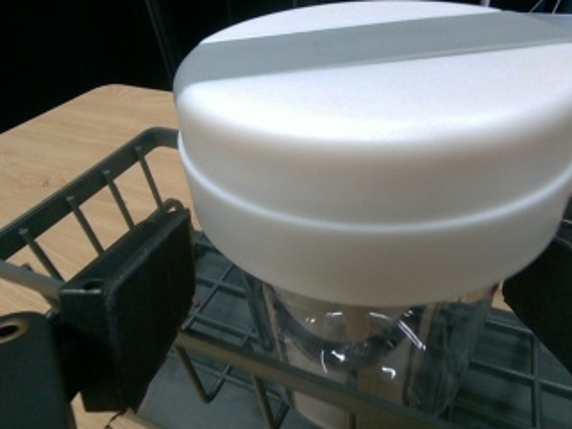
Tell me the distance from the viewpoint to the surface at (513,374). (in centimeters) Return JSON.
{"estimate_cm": 15.4}
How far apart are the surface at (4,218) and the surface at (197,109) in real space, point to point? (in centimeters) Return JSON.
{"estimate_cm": 33.8}
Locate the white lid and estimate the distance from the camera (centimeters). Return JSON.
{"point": [383, 152], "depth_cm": 4.9}
